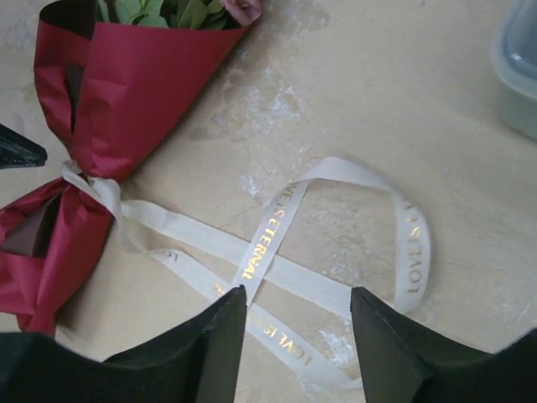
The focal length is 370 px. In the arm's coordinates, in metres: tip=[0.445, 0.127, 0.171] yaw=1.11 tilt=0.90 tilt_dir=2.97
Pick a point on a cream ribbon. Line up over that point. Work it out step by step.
Cream ribbon: at (262, 266)
Going straight down, the gripper lands at: (366, 271)
Error right in the picture ≈ -0.093 m
Error up in the picture ≈ 0.003 m
Picture right, in the arm's axes = (cos(yaw), sin(yaw)) = (cos(1.11), sin(1.11)) = (0.445, 0.896)
Picture up, in the arm's axes = (-sin(yaw), cos(yaw)) = (-0.896, 0.445)
Move = error right × picture right + error up × picture up = -0.093 × (0.445, 0.896) + 0.003 × (-0.896, 0.445) = (-0.044, -0.082) m
New position = tip + move = (0.445, 0.127) + (-0.044, -0.082) = (0.401, 0.045) m
Length of the move = √((-0.044)² + (-0.082)²) = 0.093 m
Already lined up (within 0.02 m)? 0.093 ≥ 0.02, so no
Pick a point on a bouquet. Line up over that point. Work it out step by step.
Bouquet: at (126, 66)
Going straight down, the gripper lands at: (366, 271)
Error right in the picture ≈ -0.179 m
Error up in the picture ≈ 0.168 m
Picture right, in the arm's axes = (cos(yaw), sin(yaw)) = (cos(1.11), sin(1.11)) = (0.445, 0.896)
Picture up, in the arm's axes = (-sin(yaw), cos(yaw)) = (-0.896, 0.445)
Move = error right × picture right + error up × picture up = -0.179 × (0.445, 0.896) + 0.168 × (-0.896, 0.445) = (-0.230, -0.086) m
New position = tip + move = (0.445, 0.127) + (-0.230, -0.086) = (0.215, 0.041) m
Length of the move = √((-0.230)² + (-0.086)²) = 0.246 m
Already lined up (within 0.02 m)? 0.246 ≥ 0.02, so no
